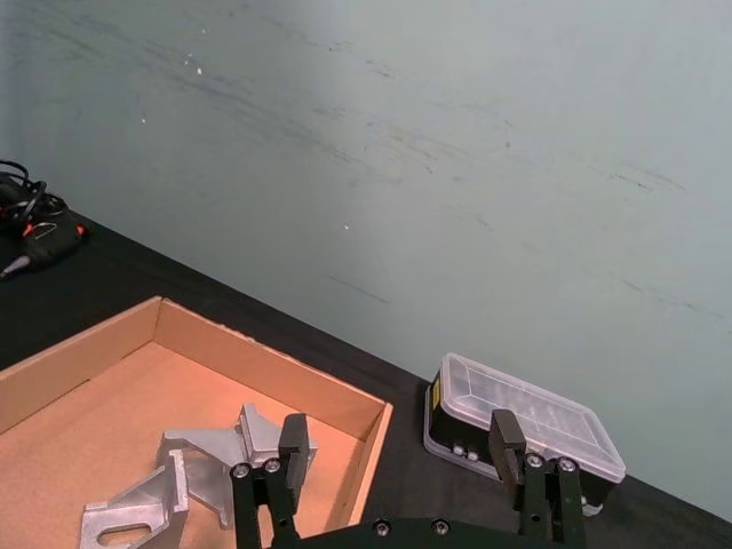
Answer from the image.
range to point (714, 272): 602 millimeters.
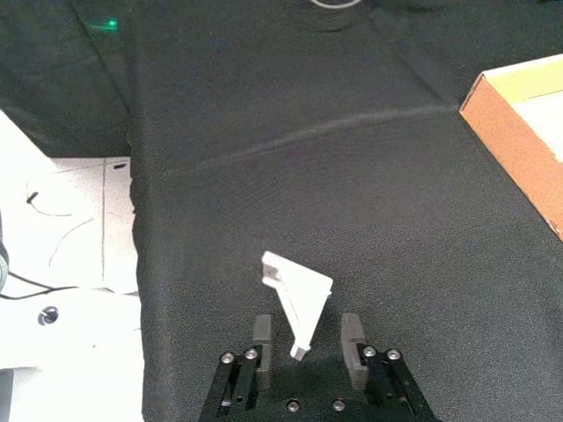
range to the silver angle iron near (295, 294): 177 millimeters.
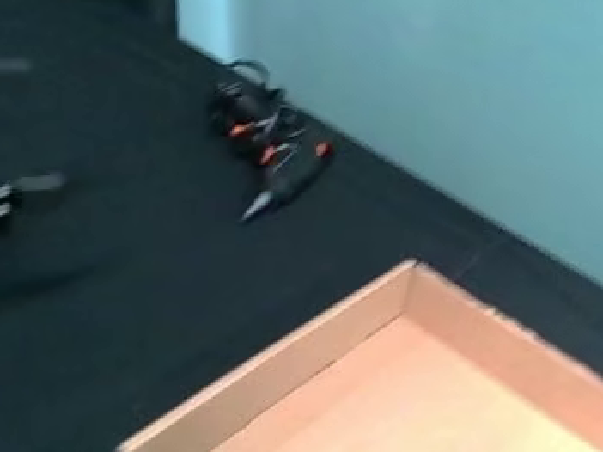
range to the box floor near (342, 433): 333 millimeters.
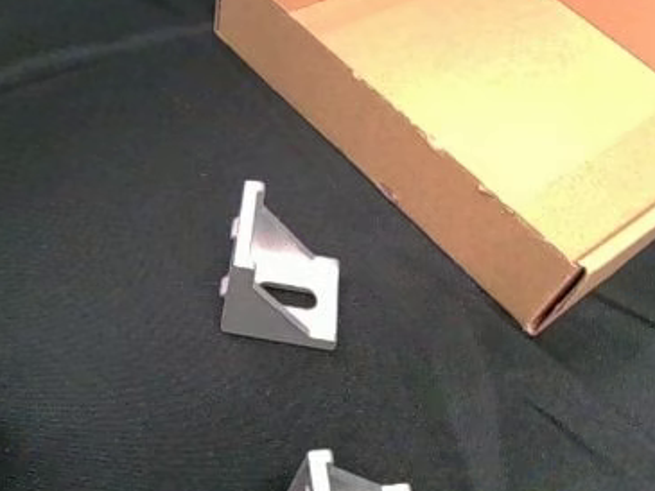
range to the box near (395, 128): 273 millimeters.
